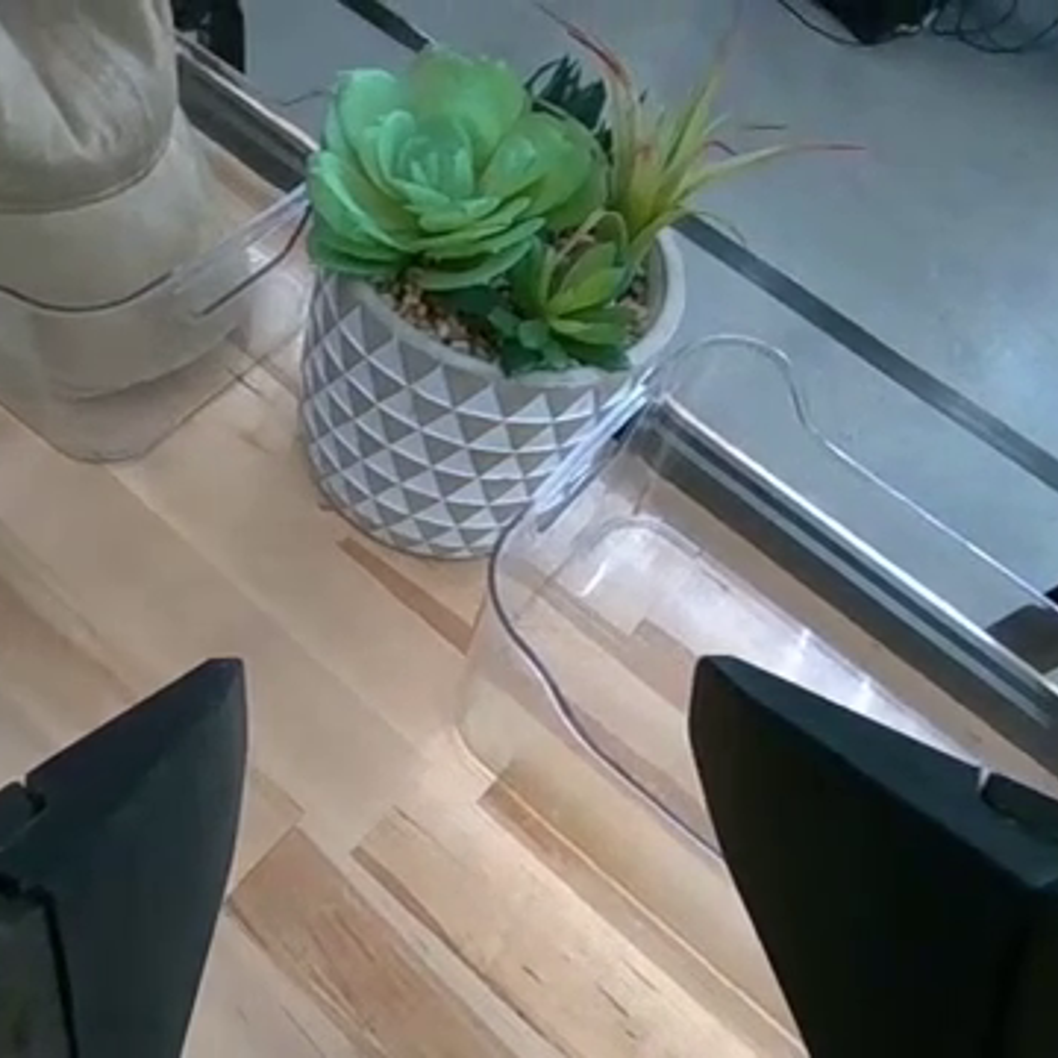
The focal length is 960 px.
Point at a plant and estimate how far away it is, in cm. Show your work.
Position in the image: (454, 171)
Endpoints: (310, 170), (601, 170)
Span in the image = 601 - 310 = 291 px
Physical span ≈ 9.4 cm
Distance from the camera = focal length * physical span / span in the image = 960 * 9.4 / 291 = 31.0 cm
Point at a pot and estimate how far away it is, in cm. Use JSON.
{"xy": [442, 439], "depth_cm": 33.5}
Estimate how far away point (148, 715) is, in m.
0.087
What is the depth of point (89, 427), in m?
0.415
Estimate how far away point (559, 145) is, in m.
0.308
